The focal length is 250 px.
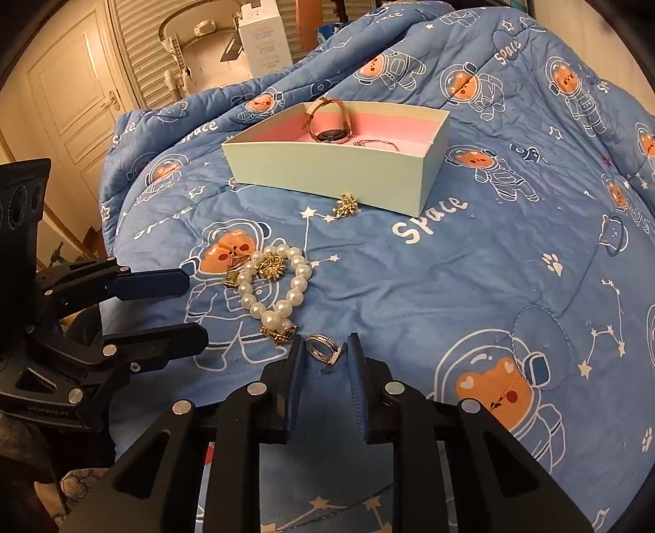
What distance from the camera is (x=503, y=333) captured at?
11.3 cm

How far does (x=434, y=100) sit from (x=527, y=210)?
0.239 metres

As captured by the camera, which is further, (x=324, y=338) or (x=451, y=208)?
(x=451, y=208)

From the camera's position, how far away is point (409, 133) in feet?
0.826

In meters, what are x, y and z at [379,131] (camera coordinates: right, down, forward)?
(0.065, -0.179, 0.270)

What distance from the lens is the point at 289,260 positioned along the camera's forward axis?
16.4 centimetres

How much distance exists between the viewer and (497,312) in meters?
0.121

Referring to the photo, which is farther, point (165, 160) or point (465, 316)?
point (165, 160)

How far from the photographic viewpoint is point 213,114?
335 millimetres

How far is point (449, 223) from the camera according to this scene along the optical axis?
0.543 ft

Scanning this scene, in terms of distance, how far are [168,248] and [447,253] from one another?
223 millimetres

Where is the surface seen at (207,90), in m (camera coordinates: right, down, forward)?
(-0.211, -0.327, 0.315)

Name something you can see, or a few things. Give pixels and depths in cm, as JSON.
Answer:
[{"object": "blanket", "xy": [470, 266], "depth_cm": 14.1}]

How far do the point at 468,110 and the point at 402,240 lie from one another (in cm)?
28.6

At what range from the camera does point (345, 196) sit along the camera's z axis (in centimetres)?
18.8

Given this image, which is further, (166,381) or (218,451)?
(166,381)

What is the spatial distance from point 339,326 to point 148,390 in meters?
0.123

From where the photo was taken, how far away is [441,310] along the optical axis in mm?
127
